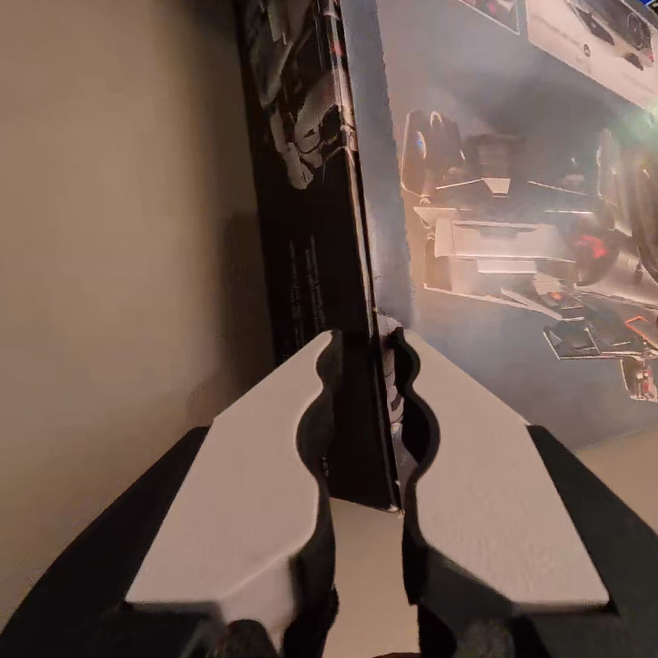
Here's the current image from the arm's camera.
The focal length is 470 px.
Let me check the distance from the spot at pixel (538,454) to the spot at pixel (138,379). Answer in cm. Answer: Approximately 14.0 cm.
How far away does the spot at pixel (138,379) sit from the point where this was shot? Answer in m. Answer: Approximately 0.173 m.
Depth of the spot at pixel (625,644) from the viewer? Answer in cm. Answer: Approximately 5.1 cm.
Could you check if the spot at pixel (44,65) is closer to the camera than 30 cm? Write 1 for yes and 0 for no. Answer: 1
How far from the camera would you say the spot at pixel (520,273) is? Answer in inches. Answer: Approximately 7.8 in.
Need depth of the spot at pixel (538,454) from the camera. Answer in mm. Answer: Approximately 82 mm.
